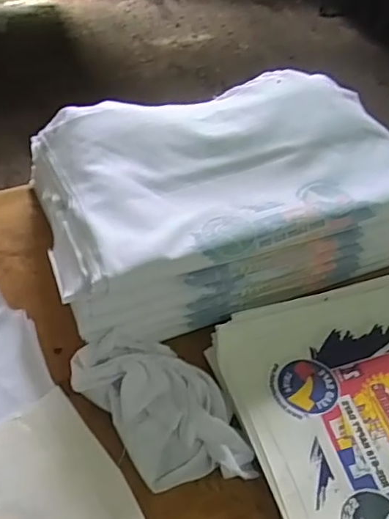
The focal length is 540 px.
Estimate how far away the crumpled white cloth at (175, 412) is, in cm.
65.5
